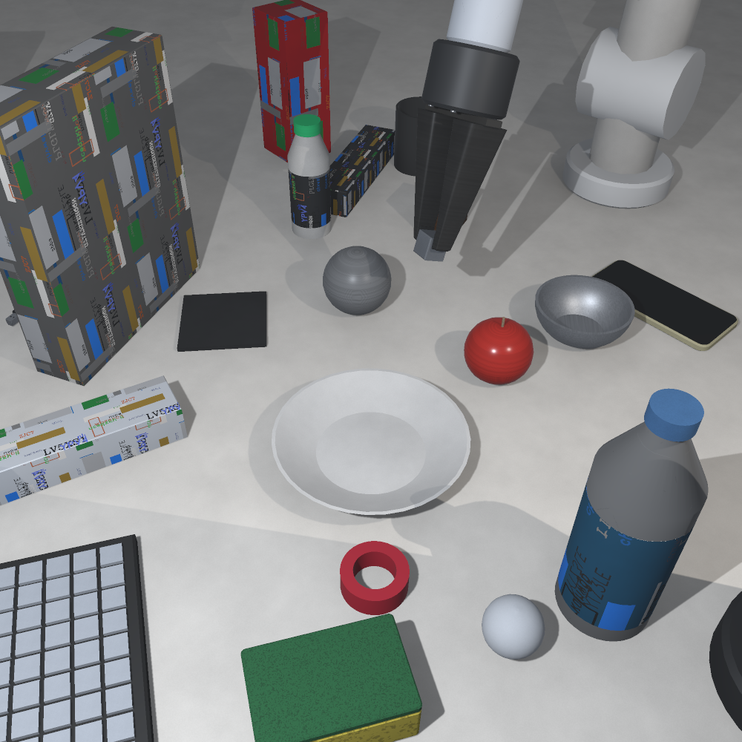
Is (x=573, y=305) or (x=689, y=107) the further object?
(x=689, y=107)

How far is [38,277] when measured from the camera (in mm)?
660

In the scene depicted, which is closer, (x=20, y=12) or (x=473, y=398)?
(x=473, y=398)

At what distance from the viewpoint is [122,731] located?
0.485 m

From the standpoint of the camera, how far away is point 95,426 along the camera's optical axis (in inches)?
25.63

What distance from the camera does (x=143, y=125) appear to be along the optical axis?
0.720 m

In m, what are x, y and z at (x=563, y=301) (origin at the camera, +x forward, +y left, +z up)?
(0.824, -0.204, 0.073)

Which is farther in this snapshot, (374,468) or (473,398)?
(473,398)

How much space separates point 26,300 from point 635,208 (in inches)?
28.56

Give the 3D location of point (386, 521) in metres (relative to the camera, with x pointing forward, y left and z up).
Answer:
(0.627, -0.013, -0.121)

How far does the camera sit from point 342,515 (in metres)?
0.631

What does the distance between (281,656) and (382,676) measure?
6.6 centimetres

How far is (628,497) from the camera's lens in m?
0.462

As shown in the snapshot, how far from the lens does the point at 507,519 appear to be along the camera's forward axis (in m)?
0.631

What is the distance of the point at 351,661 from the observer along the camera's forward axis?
19.54 inches

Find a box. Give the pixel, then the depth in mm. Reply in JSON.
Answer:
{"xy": [359, 167], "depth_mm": 994}

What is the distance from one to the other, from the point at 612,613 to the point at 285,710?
0.227 meters

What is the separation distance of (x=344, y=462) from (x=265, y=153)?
586 mm
